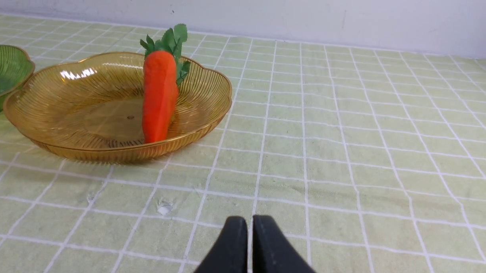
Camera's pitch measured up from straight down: 57 deg
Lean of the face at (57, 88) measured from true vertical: 46 deg
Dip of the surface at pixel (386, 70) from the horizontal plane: 0 deg
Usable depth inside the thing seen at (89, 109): 36 mm
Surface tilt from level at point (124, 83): 47 deg
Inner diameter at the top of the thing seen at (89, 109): 235 mm
